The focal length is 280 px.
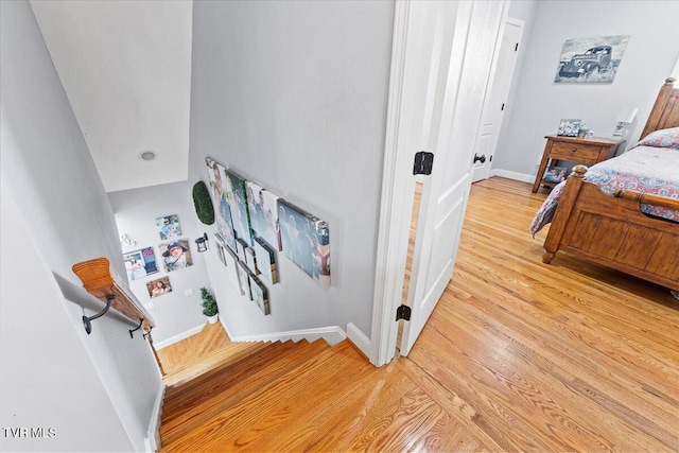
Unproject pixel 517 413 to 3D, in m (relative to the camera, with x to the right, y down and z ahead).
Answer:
(0.79, 0.83, 1.26)

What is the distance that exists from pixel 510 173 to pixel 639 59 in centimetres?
180

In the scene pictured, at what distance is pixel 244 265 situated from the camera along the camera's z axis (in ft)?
9.54

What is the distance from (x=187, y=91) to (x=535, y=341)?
11.1ft

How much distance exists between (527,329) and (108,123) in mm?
3741

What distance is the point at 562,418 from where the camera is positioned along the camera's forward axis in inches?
48.8

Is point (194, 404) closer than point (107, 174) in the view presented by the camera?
Yes

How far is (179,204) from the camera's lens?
4.25m

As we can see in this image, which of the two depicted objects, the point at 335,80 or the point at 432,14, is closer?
the point at 432,14

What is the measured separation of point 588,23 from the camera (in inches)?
134

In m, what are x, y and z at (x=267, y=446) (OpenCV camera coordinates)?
(-0.26, 0.80, 1.03)

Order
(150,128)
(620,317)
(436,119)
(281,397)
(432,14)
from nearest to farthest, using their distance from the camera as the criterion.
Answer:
(432,14) < (436,119) < (281,397) < (620,317) < (150,128)

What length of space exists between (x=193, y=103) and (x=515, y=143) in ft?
14.5

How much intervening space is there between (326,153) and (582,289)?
212 centimetres

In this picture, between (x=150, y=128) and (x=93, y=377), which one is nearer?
(x=93, y=377)

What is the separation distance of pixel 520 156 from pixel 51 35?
531cm

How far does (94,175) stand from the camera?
8.91ft

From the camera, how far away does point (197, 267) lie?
15.8 ft

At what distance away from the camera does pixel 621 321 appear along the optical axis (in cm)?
175

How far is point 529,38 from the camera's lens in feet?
12.8

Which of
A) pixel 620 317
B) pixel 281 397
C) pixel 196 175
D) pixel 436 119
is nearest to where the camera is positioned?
pixel 436 119

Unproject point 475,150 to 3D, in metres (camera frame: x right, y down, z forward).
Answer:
(0.83, -0.47, 1.72)

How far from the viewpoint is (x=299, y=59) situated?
1237 millimetres
